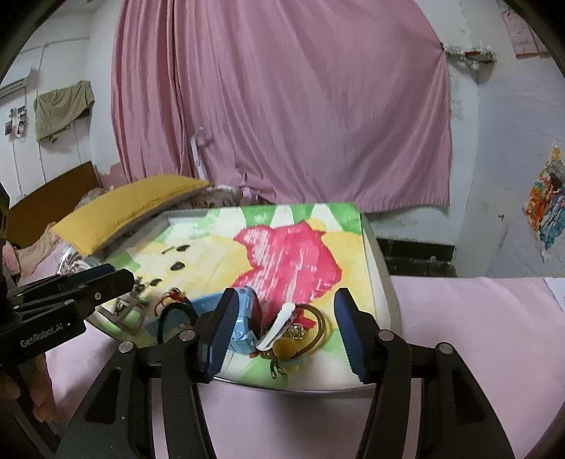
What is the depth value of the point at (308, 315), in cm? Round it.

19 centimetres

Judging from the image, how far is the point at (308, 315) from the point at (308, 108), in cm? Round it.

110 centimetres

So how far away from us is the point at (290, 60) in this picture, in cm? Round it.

85 centimetres

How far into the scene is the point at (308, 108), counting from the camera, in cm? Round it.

99 centimetres

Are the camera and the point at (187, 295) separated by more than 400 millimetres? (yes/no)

No

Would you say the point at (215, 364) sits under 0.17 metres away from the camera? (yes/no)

Yes

